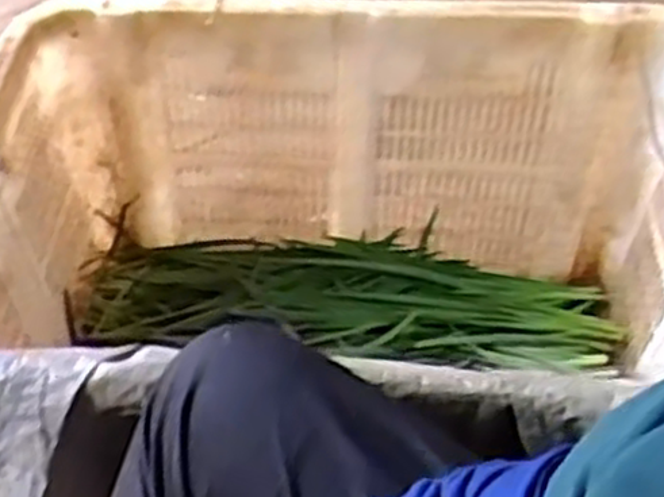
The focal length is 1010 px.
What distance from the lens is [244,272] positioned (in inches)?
46.67

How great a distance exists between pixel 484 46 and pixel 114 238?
1.611 feet

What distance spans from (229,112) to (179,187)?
0.434 feet

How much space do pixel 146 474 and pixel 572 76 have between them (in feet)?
2.095

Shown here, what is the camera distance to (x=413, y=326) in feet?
3.612

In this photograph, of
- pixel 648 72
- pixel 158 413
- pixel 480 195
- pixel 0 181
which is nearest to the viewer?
pixel 158 413

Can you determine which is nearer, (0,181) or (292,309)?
(0,181)

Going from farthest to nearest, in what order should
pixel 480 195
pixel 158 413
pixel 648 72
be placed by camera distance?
pixel 480 195 → pixel 648 72 → pixel 158 413

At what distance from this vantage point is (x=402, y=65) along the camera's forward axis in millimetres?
1043

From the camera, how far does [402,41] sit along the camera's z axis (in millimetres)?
1020

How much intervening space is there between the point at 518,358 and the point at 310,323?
0.733ft

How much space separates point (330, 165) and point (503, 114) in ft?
0.662

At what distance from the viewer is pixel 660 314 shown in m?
1.034

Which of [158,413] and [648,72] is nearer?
[158,413]

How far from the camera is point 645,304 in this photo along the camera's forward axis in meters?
1.058

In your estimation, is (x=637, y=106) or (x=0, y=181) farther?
(x=637, y=106)

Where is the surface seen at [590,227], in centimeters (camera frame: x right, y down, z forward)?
(29.2, -2.3, 118.9)

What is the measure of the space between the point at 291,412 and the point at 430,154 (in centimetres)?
62.9

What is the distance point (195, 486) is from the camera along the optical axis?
57.8 cm

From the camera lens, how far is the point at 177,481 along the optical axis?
0.591 metres

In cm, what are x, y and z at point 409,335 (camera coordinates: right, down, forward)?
(8.2, 9.3, 109.5)

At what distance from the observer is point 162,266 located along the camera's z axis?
119.7 centimetres

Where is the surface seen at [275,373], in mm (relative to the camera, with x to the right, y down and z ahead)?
(-32, 71, 574)
